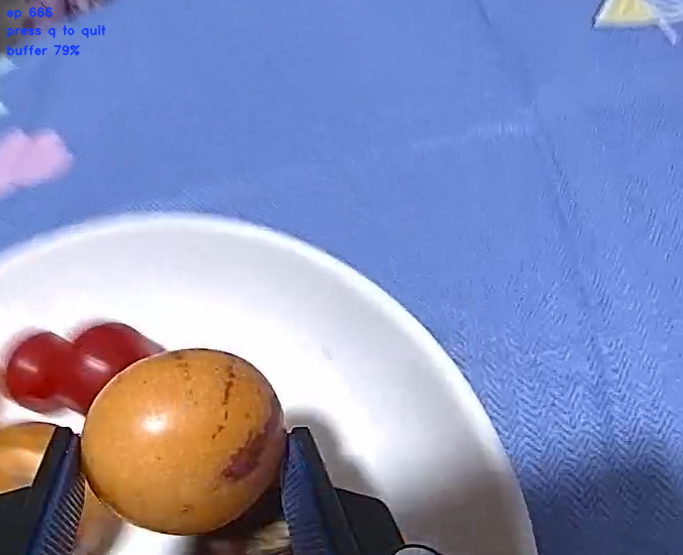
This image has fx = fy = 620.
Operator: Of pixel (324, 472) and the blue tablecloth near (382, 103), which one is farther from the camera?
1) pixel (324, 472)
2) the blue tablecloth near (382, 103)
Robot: 2)
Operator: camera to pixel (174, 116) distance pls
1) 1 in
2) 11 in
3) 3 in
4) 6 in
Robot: 2)
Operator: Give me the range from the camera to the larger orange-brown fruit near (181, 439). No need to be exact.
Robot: 4 in.
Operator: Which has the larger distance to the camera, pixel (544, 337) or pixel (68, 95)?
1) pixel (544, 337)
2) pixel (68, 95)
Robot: 2)
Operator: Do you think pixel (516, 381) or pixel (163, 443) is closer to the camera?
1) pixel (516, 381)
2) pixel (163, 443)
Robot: 2)
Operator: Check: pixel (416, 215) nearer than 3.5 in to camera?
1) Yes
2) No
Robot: 2)
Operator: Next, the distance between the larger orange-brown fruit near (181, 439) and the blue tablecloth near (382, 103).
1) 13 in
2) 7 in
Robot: 2)
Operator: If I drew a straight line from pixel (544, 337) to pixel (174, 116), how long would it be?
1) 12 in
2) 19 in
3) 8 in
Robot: 3)
